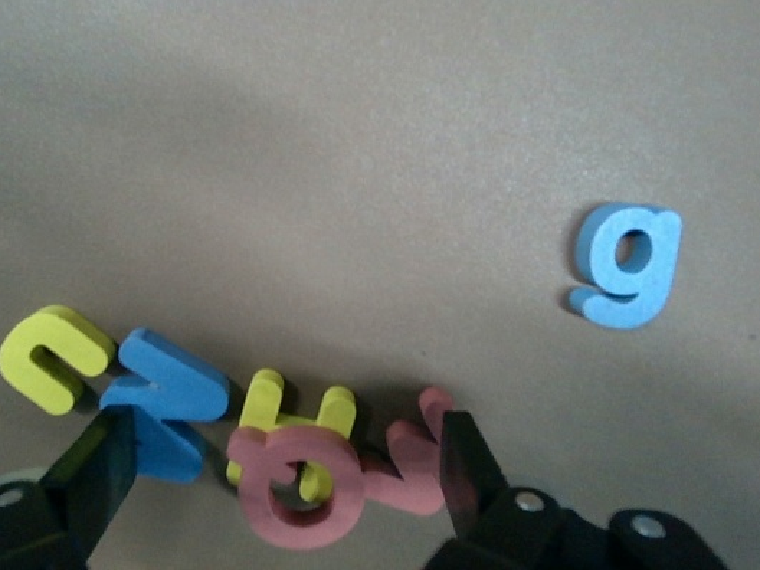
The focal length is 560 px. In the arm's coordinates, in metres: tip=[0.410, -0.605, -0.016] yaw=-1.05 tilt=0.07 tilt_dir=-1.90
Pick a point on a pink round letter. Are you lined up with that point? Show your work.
Pink round letter: pixel (300, 491)
Spot straight below the gripper: (290, 441)
Error right in the picture ≈ 0.003 m
Error up in the picture ≈ -0.009 m
Picture right, in the arm's axes = (cos(yaw), sin(yaw)) = (cos(-1.05), sin(-1.05)) = (0.498, -0.867)
Picture up, in the arm's axes = (-sin(yaw), cos(yaw)) = (0.867, 0.498)
Move = error right * picture right + error up * picture up = 0.003 * (0.498, -0.867) + (-0.009) * (0.867, 0.498) = (-0.006, -0.007) m
Target = tip + move = (0.410, -0.605) + (-0.006, -0.007) = (0.404, -0.612) m
Distance to move = sqrt((-0.006)^2 + (-0.007)^2) = 0.009 m
Lined up (within 0.02 m)? 0.009 < 0.02, so yes
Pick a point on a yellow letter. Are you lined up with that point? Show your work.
Yellow letter: pixel (294, 425)
Spot straight below the gripper: (290, 441)
Error right in the picture ≈ 0.002 m
Error up in the picture ≈ 0.013 m
Picture right, in the arm's axes = (cos(yaw), sin(yaw)) = (cos(-1.05), sin(-1.05)) = (0.498, -0.867)
Picture up, in the arm's axes = (-sin(yaw), cos(yaw)) = (0.867, 0.498)
Move = error right * picture right + error up * picture up = 0.002 * (0.498, -0.867) + 0.013 * (0.867, 0.498) = (0.012, 0.005) m
Target = tip + move = (0.410, -0.605) + (0.012, 0.005) = (0.422, -0.600) m
Distance to move = sqrt(0.012^2 + 0.005^2) = 0.013 m
Lined up (within 0.02 m)? 0.013 < 0.02, so yes
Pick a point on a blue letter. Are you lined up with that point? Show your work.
Blue letter: pixel (166, 402)
Spot straight below the gripper: (290, 441)
Error right in the picture ≈ -0.031 m
Error up in the picture ≈ 0.020 m
Picture right, in the arm's axes = (cos(yaw), sin(yaw)) = (cos(-1.05), sin(-1.05)) = (0.498, -0.867)
Picture up, in the arm's axes = (-sin(yaw), cos(yaw)) = (0.867, 0.498)
Move = error right * picture right + error up * picture up = -0.031 * (0.498, -0.867) + 0.020 * (0.867, 0.498) = (0.002, 0.037) m
Target = tip + move = (0.410, -0.605) + (0.002, 0.037) = (0.412, -0.568) m
Distance to move = sqrt(0.002^2 + 0.037^2) = 0.037 m
Lined up (within 0.02 m)? 0.037 >= 0.02, so no
